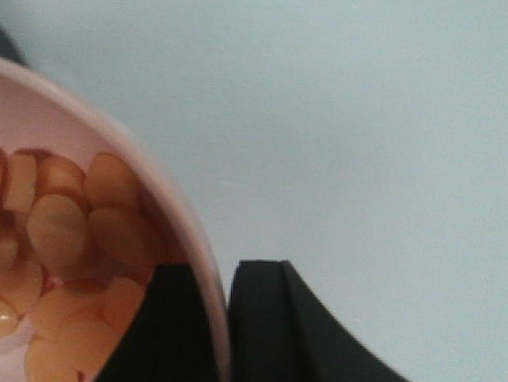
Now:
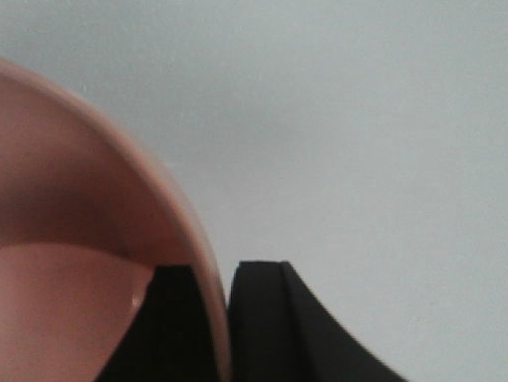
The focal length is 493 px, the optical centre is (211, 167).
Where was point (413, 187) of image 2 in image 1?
out of view
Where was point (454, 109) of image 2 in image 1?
out of view
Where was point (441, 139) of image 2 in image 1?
out of view
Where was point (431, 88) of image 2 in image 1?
out of view
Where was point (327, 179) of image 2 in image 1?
[487, 206]
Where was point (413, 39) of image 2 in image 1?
out of view
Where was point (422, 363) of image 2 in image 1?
out of view
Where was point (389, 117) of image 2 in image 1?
out of view
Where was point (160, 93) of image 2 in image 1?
[302, 105]
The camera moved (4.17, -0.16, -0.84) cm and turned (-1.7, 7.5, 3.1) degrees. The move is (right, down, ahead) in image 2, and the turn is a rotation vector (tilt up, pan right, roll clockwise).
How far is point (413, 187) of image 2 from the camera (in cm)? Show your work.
Same point in image 1: out of view, so can't triangulate
Estimated depth ≈ 28.2 cm
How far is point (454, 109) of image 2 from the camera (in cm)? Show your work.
Same point in image 1: out of view, so can't triangulate
Estimated depth ≈ 28.5 cm
